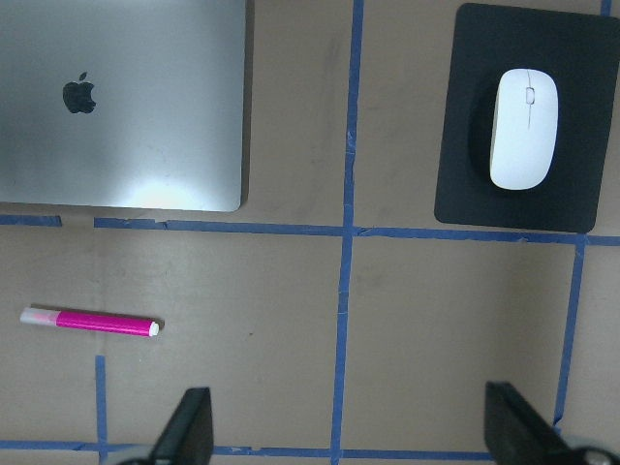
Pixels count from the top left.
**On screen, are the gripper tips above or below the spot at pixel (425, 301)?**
In the camera image, the gripper tips are below the spot at pixel (425, 301).

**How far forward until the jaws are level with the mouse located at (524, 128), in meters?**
Close to 0.27 m.

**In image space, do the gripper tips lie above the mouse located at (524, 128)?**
No.

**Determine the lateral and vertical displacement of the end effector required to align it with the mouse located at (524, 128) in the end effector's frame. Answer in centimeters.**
Move the gripper 18 cm to the right and 12 cm up.

